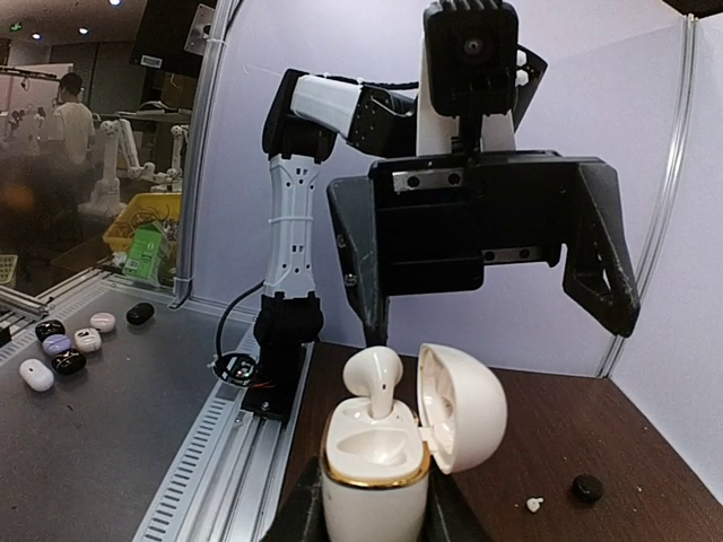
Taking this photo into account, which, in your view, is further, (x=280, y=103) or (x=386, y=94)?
(x=280, y=103)

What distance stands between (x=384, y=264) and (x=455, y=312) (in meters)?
0.61

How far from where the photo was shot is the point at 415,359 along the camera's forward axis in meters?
0.73

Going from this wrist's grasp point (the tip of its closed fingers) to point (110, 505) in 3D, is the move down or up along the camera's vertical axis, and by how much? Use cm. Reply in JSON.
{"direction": "down", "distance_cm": 18.4}

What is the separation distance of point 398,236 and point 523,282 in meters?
0.65

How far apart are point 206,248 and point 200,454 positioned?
44.5 centimetres

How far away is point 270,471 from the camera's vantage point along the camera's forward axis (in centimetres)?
39.2

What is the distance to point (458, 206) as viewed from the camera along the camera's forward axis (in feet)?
0.59

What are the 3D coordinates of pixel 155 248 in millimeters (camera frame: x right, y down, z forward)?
(-454, -42, 736)

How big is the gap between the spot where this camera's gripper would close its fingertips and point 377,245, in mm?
81

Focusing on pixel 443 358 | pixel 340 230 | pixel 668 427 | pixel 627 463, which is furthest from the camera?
pixel 668 427

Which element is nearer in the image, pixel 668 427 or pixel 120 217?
pixel 668 427

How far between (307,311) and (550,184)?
40.7 centimetres

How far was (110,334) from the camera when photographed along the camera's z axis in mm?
549

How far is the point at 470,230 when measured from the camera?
184 millimetres

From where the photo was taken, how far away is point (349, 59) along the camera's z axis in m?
0.62

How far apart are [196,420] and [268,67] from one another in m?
0.60

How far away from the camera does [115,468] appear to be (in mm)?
320

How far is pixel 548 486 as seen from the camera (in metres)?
0.43

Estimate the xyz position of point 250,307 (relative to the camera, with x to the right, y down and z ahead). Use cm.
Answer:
(-23.5, 7.9, 74.7)

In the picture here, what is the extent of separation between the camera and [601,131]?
2.193 ft

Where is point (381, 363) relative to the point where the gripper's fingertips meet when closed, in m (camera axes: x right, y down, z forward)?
(0.002, -0.030, 0.006)

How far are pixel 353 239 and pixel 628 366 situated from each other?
0.91 meters

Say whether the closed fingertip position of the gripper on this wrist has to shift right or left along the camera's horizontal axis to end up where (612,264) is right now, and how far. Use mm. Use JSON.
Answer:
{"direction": "right", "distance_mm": 86}

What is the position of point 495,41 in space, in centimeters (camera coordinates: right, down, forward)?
(4.8, -8.5, 12.1)

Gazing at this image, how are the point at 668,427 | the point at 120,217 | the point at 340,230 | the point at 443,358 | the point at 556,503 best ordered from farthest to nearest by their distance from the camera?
1. the point at 120,217
2. the point at 668,427
3. the point at 556,503
4. the point at 340,230
5. the point at 443,358

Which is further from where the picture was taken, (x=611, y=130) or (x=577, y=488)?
(x=611, y=130)
